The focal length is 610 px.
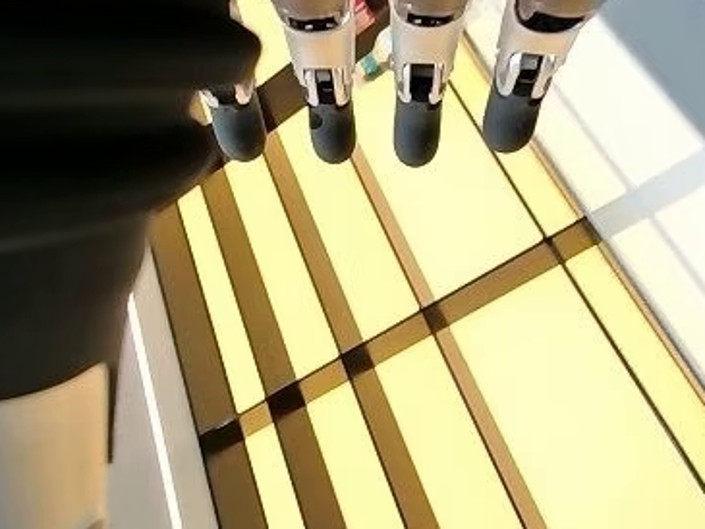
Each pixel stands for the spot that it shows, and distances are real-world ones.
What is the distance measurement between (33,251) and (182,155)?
19 mm

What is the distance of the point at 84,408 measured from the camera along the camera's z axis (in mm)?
69

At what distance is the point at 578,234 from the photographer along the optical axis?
0.940 m

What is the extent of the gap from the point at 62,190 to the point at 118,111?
10 millimetres

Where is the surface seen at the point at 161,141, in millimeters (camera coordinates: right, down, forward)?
(-20, -13, 64)

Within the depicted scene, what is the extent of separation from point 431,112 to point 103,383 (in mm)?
135

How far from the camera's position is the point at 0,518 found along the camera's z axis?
0.068m

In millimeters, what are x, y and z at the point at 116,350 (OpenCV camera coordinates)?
(-28, 10, 72)

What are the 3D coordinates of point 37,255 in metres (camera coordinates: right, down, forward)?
(-0.029, -0.001, 0.055)

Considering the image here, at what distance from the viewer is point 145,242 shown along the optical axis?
0.070 m

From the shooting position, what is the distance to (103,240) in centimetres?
6.0

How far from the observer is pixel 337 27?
5.54 inches

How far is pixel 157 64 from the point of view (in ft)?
0.197

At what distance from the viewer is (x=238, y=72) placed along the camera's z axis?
2.79 inches

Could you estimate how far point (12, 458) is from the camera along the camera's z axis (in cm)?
6.5

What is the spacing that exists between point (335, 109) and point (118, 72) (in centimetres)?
11.7
